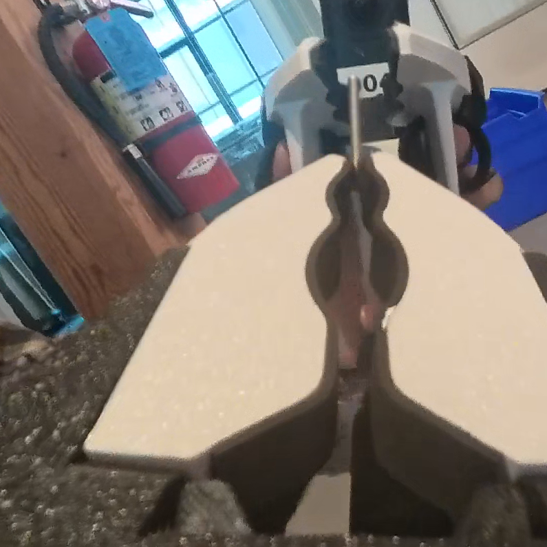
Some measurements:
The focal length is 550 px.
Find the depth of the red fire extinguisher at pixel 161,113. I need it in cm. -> 80.0
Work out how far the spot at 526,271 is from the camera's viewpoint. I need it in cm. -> 8.6
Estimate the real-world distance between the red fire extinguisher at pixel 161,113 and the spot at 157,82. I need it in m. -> 0.043
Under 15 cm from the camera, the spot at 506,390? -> Yes.
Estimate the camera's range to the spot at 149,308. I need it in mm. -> 87
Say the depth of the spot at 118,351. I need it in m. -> 0.081
